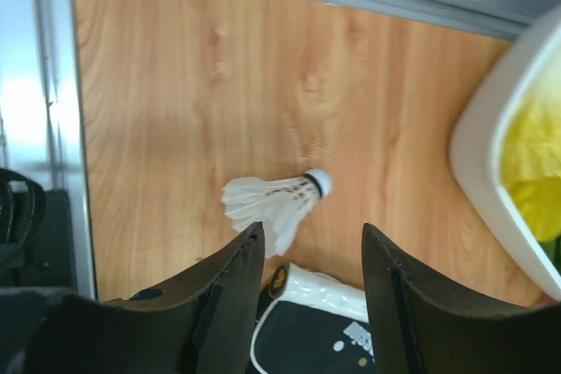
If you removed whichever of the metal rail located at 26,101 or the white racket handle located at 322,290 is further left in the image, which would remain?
The white racket handle

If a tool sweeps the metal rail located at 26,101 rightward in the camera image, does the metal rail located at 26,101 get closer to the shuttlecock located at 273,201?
Yes

